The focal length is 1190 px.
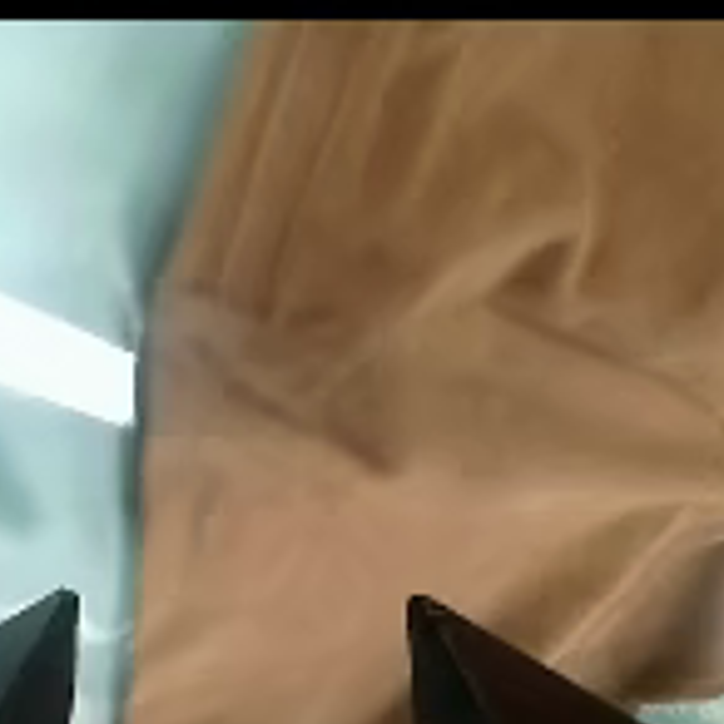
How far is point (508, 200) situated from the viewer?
16.5cm

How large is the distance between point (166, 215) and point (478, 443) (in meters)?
0.076

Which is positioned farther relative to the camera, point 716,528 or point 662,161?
point 716,528

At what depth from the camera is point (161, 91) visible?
0.423 ft

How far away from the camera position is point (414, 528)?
0.681ft

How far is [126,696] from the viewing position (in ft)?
0.725

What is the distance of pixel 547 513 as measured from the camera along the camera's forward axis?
0.724ft

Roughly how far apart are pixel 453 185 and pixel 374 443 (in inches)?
1.82

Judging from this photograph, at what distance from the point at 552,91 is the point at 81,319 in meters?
0.066

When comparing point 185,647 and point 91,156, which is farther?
point 185,647

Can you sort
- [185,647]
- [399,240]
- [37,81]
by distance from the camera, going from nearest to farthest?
1. [37,81]
2. [399,240]
3. [185,647]

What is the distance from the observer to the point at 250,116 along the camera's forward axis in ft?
0.448

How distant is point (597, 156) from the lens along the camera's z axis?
170 millimetres

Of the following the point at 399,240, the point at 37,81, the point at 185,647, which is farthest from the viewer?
the point at 185,647

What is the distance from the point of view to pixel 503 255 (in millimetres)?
172

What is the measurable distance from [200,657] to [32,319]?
96 millimetres

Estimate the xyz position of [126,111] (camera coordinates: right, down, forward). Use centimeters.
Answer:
(-2.5, -2.7, 12.8)

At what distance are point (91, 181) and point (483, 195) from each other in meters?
0.055

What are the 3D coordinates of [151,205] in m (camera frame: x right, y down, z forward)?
(-0.025, -0.018, 0.139)

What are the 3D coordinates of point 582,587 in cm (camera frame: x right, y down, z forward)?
(4.5, 4.7, 24.7)

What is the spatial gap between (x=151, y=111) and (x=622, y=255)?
3.44 inches

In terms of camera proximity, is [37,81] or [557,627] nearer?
[37,81]

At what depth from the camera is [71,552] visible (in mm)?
179
